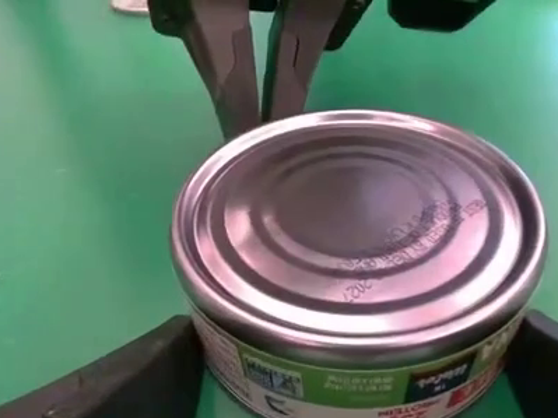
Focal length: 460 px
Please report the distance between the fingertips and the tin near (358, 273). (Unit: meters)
approximately 0.033 meters
